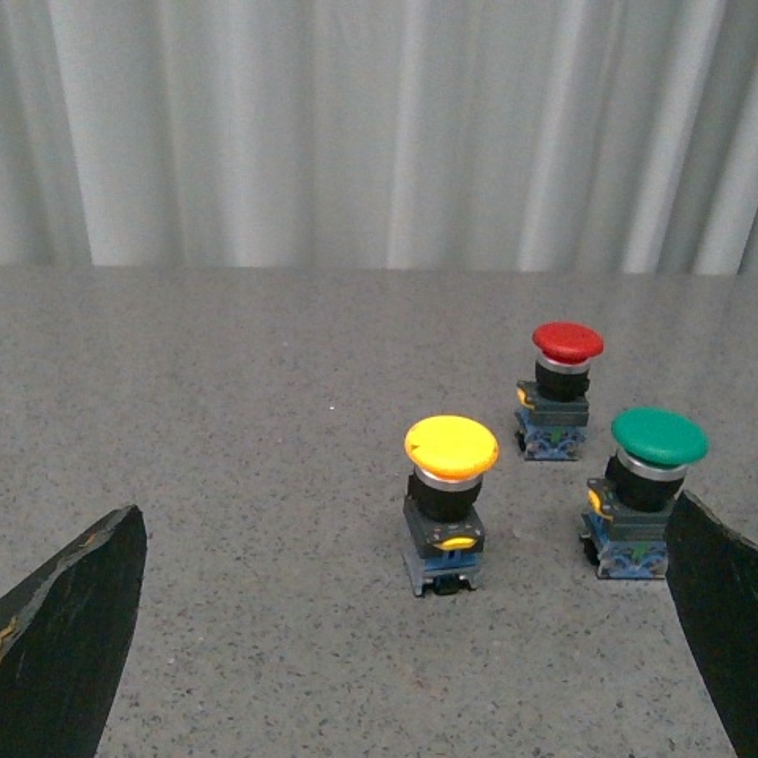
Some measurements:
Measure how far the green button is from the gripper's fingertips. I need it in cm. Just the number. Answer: 21.1
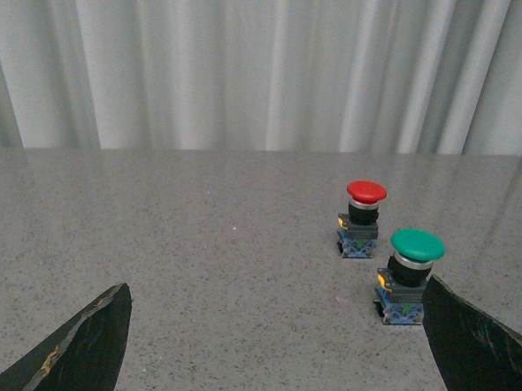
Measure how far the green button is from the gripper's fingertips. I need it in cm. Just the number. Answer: 20.9
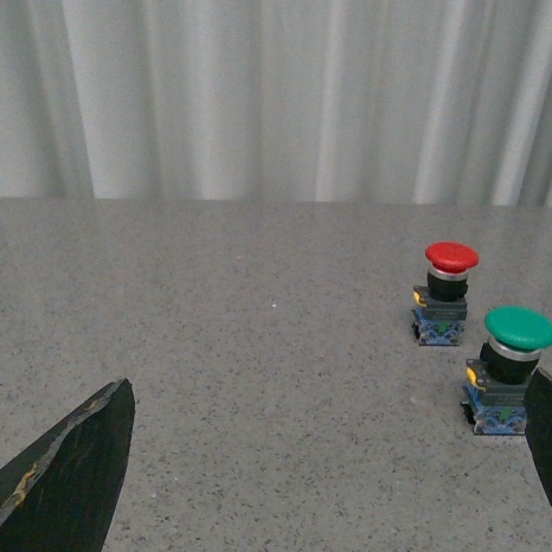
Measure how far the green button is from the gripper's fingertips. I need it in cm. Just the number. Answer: 20.9
